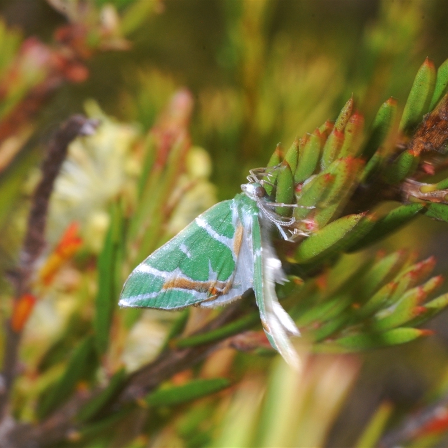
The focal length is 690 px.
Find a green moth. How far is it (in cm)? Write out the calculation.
Position in the image: (221, 264)
Endpoints: (124, 286), (293, 232)
Apparent span = √((293 − 124)² + (286 − 232)²) = 177 px
Physical span ≈ 1.4 cm
Depth = focal length × physical span ÷ apparent span = 690 × 1.4 ÷ 177 = 5.5 cm
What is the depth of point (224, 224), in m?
0.06
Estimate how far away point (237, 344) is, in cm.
5.5
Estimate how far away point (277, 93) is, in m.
0.08
